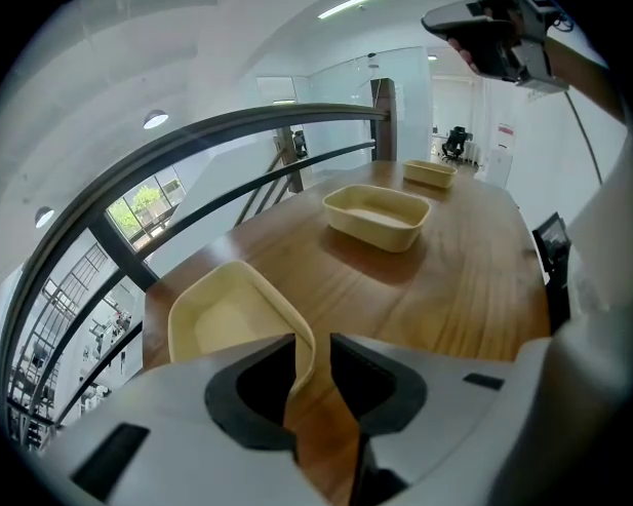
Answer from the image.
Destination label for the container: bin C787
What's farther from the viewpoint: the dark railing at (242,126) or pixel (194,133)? the dark railing at (242,126)
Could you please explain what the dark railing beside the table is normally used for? It is normally used to keep people from falling over an edge.
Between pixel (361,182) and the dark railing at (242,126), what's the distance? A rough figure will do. approximately 16in
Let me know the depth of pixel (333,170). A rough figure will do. approximately 152in
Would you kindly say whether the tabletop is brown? Yes, it is.
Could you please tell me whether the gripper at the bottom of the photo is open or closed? It is open.
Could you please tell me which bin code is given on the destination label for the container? C787
